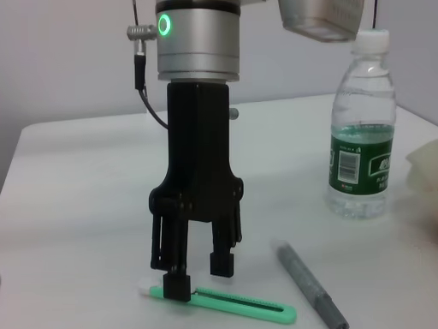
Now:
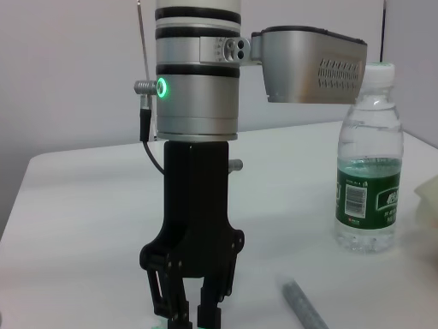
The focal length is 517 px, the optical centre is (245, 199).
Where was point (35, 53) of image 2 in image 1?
[26, 20]
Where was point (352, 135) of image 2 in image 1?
[346, 102]
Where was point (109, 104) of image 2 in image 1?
[101, 74]
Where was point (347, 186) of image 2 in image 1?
[341, 152]
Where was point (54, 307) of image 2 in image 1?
[53, 268]
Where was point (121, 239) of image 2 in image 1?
[116, 205]
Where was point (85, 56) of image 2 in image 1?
[76, 24]
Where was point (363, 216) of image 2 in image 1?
[355, 182]
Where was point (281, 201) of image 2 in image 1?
[275, 170]
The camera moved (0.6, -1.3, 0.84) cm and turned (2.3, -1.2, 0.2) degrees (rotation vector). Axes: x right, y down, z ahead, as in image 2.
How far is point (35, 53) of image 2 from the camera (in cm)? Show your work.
Match in image 1: (26, 20)
Lens distortion: small
With the camera's turn undone = (26, 20) rotated by (-2.3, 1.2, -0.2) degrees = (41, 45)
Disparity in y = 45 - 53 = -8 px, too small to triangulate
Depth by eye ≈ 78.4 cm
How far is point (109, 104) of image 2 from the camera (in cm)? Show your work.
Match in image 1: (101, 74)
Lens distortion: small
With the camera's turn undone = (101, 74) rotated by (-2.3, 1.2, -0.2) degrees = (113, 97)
Disparity in y = 97 - 104 = -7 px, too small to triangulate
Depth by eye ≈ 84.3 cm
